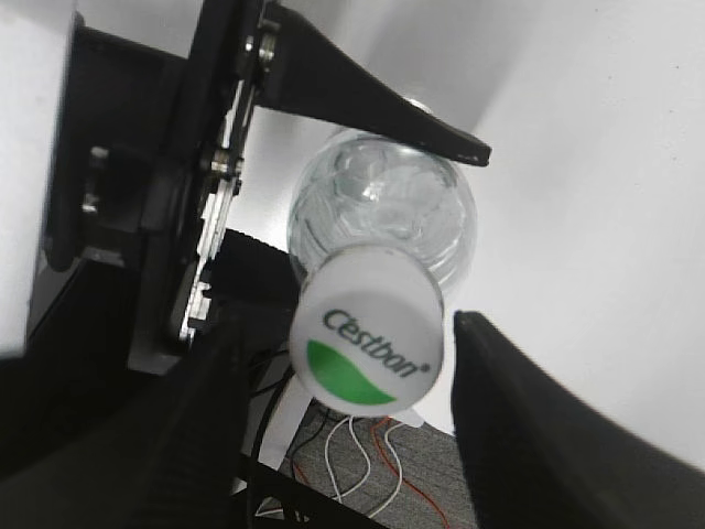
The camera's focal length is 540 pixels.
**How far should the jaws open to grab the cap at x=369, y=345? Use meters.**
Roughly 0.030 m

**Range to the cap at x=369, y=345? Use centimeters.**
Roughly 10.1 cm

